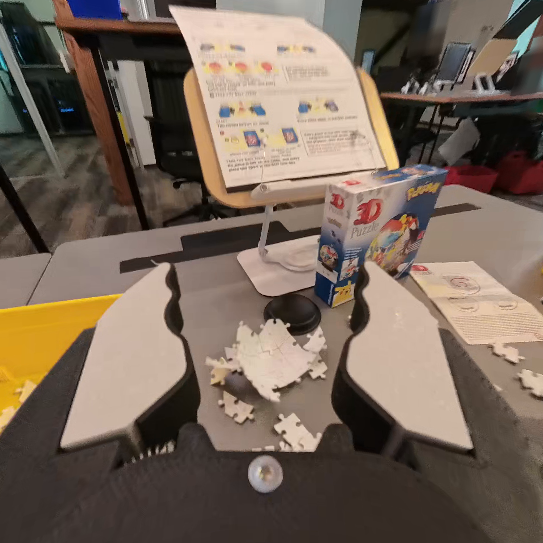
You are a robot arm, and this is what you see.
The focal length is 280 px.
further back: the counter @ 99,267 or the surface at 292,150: counter @ 99,267
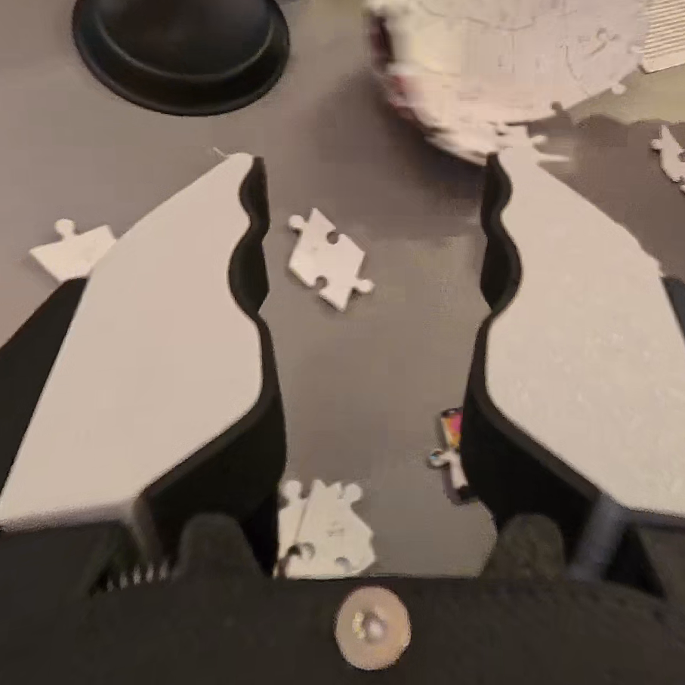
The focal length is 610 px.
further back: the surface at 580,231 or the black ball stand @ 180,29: black ball stand @ 180,29
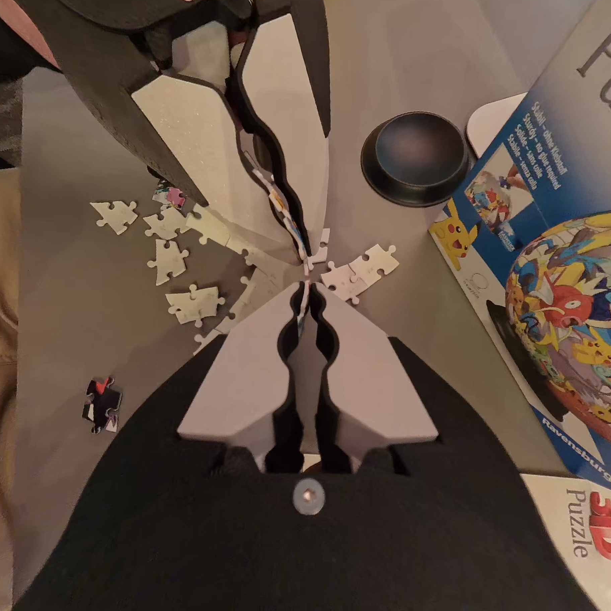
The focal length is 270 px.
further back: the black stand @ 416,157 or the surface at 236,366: black stand @ 416,157
